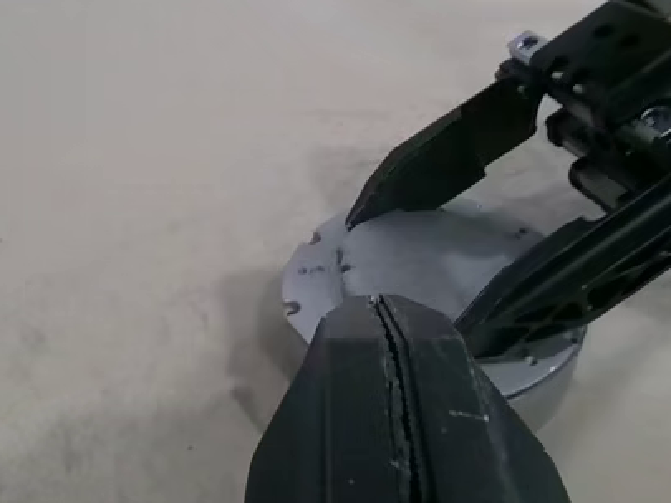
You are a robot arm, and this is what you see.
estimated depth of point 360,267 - 21.1 centimeters
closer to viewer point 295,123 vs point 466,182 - Point 466,182
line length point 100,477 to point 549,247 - 13.9 centimeters
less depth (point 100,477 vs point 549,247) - Point 549,247
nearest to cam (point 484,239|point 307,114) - Point 484,239
